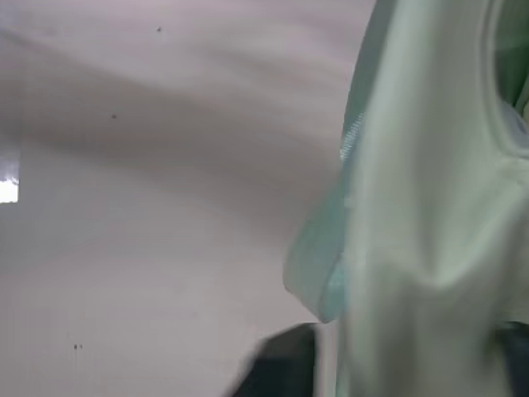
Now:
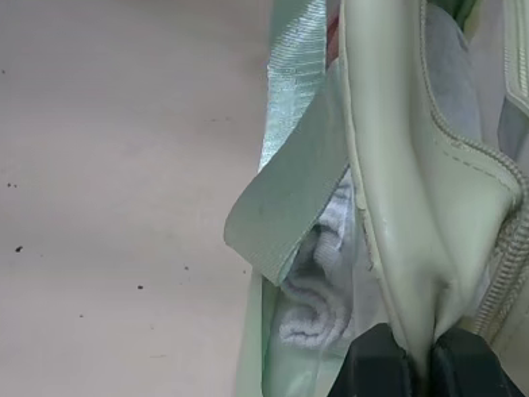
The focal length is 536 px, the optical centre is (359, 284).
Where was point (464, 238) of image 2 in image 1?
moved
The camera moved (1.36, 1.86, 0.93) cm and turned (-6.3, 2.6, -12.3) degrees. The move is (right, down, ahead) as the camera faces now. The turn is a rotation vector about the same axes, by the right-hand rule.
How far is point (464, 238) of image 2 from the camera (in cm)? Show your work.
In image 1: it moved, so can't triangulate
Estimated depth ≈ 9.4 cm
